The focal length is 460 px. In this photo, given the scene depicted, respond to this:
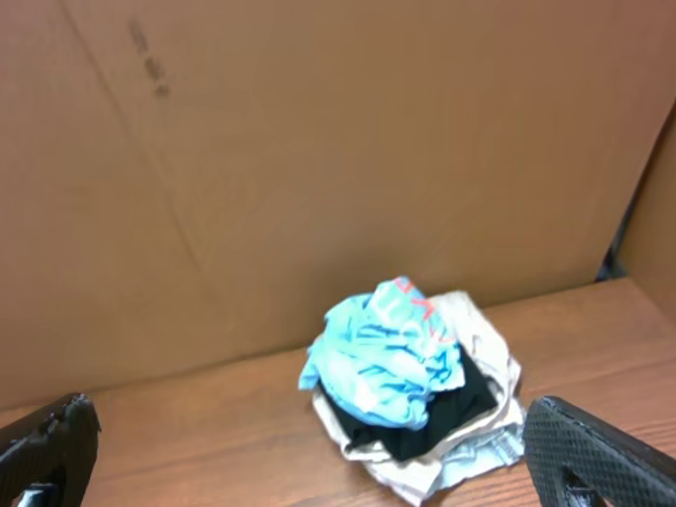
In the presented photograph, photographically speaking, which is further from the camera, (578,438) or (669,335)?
(669,335)

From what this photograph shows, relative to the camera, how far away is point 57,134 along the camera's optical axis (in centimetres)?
45.7

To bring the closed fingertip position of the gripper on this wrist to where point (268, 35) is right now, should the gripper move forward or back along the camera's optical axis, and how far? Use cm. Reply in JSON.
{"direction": "forward", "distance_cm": 34.1}

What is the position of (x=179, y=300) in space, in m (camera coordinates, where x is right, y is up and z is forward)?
(-0.240, -0.071, 0.677)

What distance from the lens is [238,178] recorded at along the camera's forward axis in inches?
21.41

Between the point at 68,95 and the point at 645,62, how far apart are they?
0.636 m

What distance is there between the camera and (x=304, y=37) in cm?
44.4

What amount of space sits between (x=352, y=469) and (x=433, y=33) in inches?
22.33

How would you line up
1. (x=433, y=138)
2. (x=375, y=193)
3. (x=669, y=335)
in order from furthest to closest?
(x=669, y=335)
(x=375, y=193)
(x=433, y=138)

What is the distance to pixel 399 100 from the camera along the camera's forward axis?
515 millimetres

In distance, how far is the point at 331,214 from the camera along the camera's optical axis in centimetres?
61.6

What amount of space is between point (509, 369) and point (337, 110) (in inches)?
17.09

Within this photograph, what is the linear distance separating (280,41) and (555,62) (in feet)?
1.013

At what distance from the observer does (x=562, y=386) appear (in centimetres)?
69.8

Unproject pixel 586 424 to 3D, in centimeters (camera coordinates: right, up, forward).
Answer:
(4.2, -2.9, 8.0)

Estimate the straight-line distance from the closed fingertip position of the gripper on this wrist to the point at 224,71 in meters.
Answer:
0.431

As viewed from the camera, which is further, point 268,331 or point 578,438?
point 268,331

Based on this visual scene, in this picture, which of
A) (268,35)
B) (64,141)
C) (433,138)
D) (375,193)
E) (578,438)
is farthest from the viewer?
(375,193)

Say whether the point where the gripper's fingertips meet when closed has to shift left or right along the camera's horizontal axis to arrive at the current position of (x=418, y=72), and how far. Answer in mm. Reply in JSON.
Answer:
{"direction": "right", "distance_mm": 93}

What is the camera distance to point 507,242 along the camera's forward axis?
0.729m

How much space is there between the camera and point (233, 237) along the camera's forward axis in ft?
1.997

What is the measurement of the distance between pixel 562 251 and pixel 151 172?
643mm

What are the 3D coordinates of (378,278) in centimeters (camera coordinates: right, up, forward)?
(6.3, -3.9, 73.2)

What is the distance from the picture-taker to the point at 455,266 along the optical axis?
2.455ft

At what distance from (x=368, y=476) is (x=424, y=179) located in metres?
0.416

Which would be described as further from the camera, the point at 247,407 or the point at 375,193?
the point at 247,407

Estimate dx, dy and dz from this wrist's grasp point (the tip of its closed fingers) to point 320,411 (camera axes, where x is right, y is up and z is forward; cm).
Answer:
(-2.0, -19.7, 57.3)
